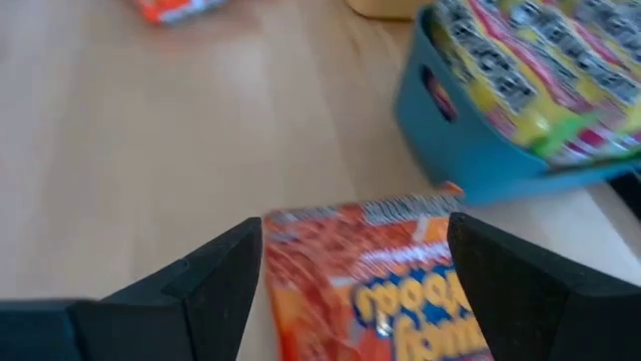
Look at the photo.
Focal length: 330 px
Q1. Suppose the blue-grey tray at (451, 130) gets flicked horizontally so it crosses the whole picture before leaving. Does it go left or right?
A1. left

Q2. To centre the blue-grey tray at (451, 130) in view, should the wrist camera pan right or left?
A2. right

